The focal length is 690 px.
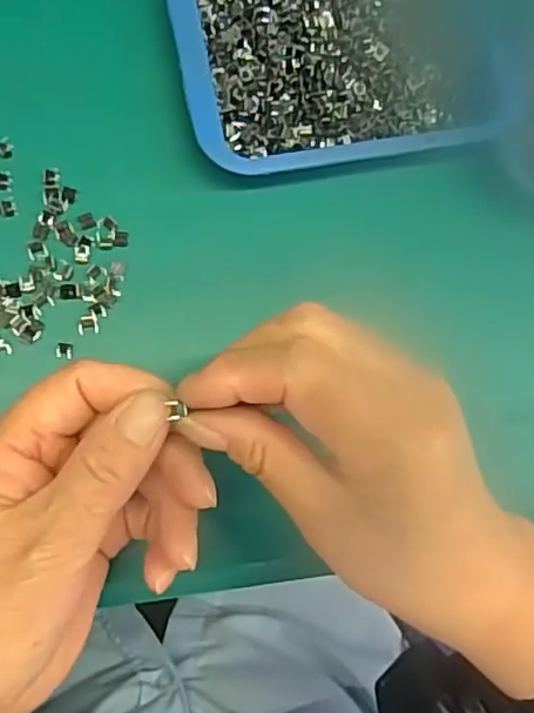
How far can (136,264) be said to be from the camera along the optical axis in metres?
0.31

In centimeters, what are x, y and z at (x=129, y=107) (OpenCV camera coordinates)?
(-6.4, -11.5, 31.6)

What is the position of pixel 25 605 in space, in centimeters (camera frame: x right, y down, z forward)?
(-7.1, 7.3, 19.7)

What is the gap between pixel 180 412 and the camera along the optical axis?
217 mm

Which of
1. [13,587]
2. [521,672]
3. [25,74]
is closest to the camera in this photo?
[13,587]

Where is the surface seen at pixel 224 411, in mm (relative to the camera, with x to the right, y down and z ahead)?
(-13, 17, 212)

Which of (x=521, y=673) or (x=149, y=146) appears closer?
(x=521, y=673)

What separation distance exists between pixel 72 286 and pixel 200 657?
230 mm

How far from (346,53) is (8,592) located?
0.27m

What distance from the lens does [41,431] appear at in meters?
0.21

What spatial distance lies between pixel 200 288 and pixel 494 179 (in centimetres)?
14.8

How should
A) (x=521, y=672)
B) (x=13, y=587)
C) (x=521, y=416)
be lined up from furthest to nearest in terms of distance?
(x=521, y=416)
(x=521, y=672)
(x=13, y=587)

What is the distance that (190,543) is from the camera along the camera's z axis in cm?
23.3

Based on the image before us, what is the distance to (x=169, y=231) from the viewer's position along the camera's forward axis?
315mm

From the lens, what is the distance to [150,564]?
0.783 ft

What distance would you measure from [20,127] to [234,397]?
18.4 cm

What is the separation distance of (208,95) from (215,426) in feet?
0.55

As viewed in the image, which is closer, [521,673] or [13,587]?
[13,587]

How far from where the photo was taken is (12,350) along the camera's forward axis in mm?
292

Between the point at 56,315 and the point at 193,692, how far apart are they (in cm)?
21.7

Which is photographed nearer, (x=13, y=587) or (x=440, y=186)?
(x=13, y=587)

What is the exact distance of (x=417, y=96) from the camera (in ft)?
1.09

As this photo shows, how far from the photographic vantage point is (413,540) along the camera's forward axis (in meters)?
0.20
